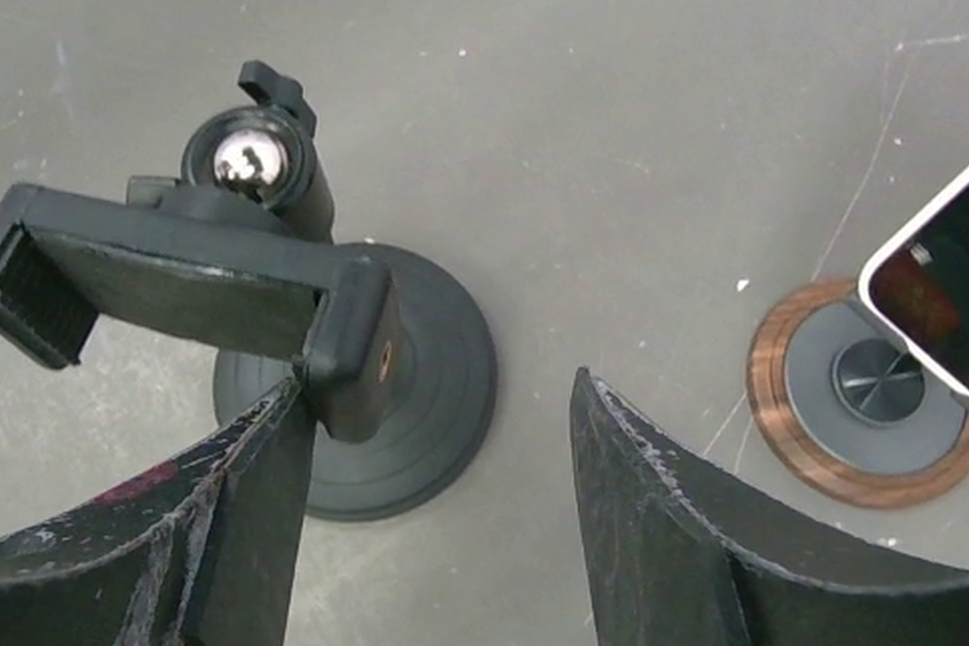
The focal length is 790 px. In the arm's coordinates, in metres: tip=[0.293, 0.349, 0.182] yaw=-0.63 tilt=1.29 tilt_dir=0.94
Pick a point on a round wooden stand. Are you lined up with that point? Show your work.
Round wooden stand: pixel (861, 392)
Where the gripper would land if it went straight down: (448, 514)
Error right in the picture ≈ 0.159 m
Error up in the picture ≈ 0.044 m
Picture right, in the arm's axes = (cos(yaw), sin(yaw)) = (cos(-0.63), sin(-0.63)) = (0.808, -0.589)
Picture up, in the arm's axes = (-sin(yaw), cos(yaw)) = (0.589, 0.808)
Move = error right × picture right + error up × picture up = 0.159 × (0.808, -0.589) + 0.044 × (0.589, 0.808) = (0.154, -0.058) m
New position = tip + move = (0.293, 0.349) + (0.154, -0.058) = (0.447, 0.291) m
Length of the move = √(0.154² + (-0.058)²) = 0.165 m
Lined up (within 0.02 m)? 0.165 ≥ 0.02, so no
